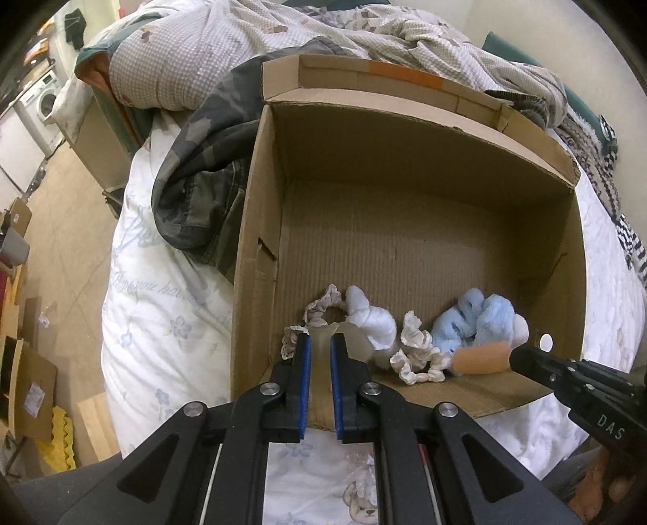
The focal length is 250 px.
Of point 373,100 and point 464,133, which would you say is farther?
point 373,100

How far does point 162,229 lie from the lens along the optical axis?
0.187m

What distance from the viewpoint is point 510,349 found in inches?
6.25

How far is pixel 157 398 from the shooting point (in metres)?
0.176

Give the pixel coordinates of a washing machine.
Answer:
(40, 101)

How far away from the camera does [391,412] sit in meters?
0.067

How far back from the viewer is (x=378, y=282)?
0.221 m

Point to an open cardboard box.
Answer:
(263, 226)

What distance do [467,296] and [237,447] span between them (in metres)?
0.221

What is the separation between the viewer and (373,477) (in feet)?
0.532

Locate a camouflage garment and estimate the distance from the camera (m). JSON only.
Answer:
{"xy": [194, 194], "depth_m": 0.210}

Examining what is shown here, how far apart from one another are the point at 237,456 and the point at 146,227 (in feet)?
0.950

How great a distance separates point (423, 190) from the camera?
22.5 cm

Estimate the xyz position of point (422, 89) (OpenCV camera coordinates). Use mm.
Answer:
(133, -241, 238)

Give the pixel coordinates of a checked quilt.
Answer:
(194, 60)

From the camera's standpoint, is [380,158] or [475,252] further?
[475,252]

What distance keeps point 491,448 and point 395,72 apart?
1.173ft

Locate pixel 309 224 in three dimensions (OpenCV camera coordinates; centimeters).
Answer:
(-1.0, -4.7, 22.6)

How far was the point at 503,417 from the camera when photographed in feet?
0.612

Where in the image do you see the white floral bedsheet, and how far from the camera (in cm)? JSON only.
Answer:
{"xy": [161, 323], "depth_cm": 20.3}

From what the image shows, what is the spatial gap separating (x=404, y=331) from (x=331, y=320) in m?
0.062

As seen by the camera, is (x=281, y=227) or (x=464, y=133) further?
(x=281, y=227)
